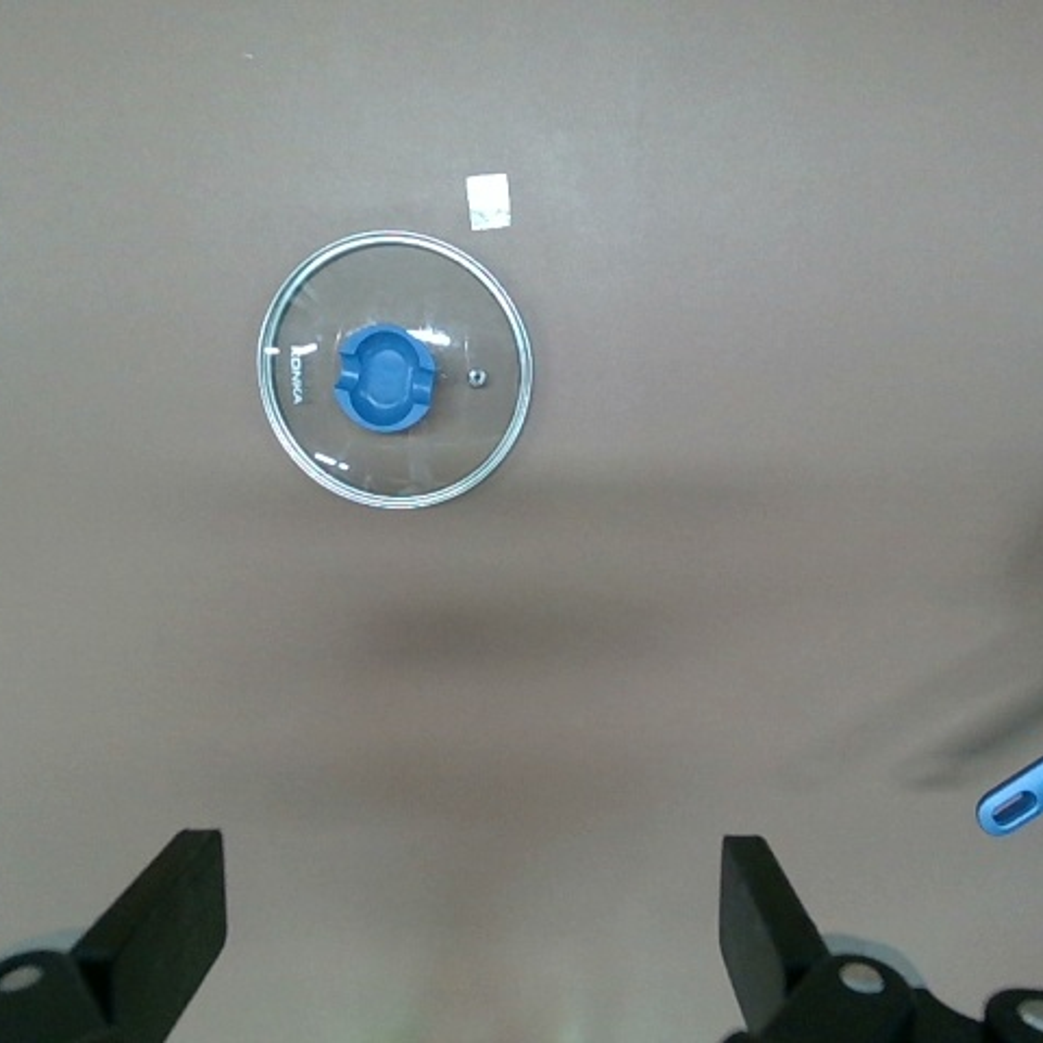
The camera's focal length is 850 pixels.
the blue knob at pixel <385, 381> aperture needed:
2.2 inches.
